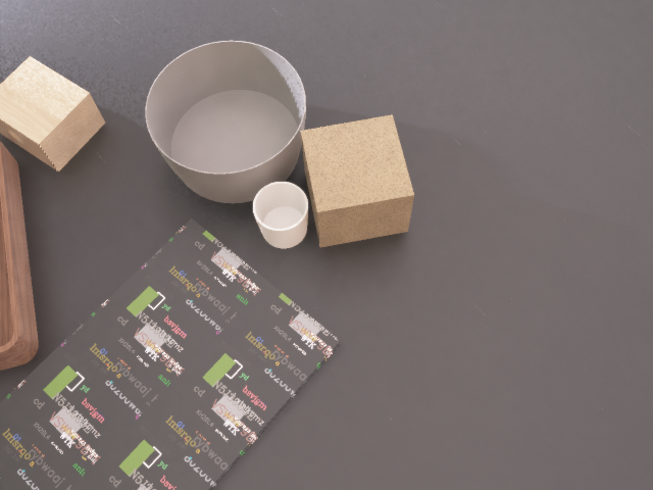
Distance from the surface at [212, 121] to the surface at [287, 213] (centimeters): 11.6
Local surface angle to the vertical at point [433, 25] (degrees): 90
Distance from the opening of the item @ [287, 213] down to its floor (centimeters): 3.6
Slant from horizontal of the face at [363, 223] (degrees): 90
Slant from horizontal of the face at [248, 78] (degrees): 81
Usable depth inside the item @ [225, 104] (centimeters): 5.8
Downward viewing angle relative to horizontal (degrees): 65
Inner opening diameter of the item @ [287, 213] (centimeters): 4.1
